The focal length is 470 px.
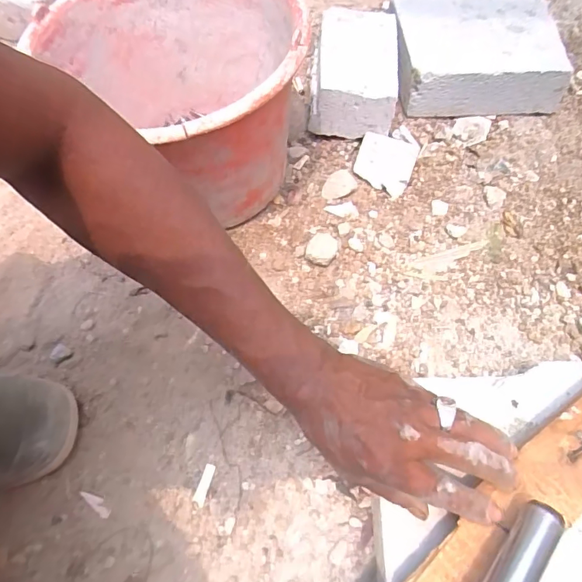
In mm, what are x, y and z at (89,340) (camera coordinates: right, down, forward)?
(-213, 53, 509)

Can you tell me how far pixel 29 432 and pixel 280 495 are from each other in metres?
0.228

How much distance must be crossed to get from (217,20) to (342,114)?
0.186m

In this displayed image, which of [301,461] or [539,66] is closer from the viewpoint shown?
[301,461]

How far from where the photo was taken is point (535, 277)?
0.526m

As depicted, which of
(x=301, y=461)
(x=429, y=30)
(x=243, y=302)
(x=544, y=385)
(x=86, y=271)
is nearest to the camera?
(x=243, y=302)

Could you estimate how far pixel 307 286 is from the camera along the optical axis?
1.757 feet

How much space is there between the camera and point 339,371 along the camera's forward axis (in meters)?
0.344

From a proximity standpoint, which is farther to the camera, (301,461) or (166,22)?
(166,22)

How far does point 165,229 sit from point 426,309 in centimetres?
32.8

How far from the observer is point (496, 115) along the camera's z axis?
631 millimetres

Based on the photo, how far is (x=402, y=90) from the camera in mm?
624

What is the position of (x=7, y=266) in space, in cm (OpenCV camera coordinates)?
(-33.4, -2.9, 56.5)

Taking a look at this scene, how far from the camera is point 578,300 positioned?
0.506 m

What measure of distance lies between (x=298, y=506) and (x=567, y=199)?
1.587ft

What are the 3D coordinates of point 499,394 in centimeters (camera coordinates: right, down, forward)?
(18.3, 9.1, 40.6)

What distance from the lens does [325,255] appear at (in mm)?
547

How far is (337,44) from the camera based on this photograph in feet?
1.981

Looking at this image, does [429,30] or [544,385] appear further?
[429,30]

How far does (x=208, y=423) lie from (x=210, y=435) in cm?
1.1

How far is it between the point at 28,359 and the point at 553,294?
57.1 cm

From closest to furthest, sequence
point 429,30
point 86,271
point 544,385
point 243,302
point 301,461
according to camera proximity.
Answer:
point 243,302 → point 544,385 → point 301,461 → point 86,271 → point 429,30

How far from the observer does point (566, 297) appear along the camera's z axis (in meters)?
0.509
